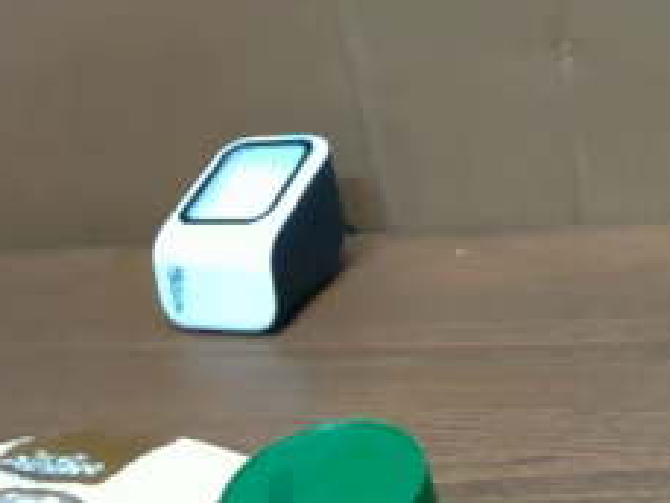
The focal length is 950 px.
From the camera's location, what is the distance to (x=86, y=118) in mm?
787

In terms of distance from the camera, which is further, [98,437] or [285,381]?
[285,381]

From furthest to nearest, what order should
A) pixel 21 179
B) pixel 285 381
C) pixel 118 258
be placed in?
pixel 21 179 > pixel 118 258 > pixel 285 381

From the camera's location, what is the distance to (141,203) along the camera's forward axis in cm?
80.1

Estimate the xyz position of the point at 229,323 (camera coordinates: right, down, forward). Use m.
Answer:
(-0.062, 0.045, 0.600)

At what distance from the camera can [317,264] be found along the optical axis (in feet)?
2.042

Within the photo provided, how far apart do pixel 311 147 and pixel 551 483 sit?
1.001 ft

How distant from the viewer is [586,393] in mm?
449

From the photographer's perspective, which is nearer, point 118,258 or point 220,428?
point 220,428

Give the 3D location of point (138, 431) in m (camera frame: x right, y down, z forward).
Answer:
(-0.103, 0.097, 0.526)

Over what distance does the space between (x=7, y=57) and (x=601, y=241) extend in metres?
0.490

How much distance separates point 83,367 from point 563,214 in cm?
32.7

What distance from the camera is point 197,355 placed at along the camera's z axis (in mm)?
590

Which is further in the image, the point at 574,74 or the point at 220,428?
the point at 574,74

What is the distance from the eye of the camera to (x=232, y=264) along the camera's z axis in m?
0.582

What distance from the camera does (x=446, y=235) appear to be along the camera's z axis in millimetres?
676

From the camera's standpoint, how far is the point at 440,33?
62.4 centimetres

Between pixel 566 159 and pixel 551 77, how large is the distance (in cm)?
5.6

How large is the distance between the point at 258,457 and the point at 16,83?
57.4 cm

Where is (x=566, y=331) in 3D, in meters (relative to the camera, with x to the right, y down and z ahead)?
(0.127, 0.044, 0.508)

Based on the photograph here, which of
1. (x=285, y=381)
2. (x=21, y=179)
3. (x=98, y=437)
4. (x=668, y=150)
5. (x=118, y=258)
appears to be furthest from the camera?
(x=21, y=179)

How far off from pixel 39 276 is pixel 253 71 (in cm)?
24.8

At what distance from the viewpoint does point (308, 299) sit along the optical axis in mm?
622
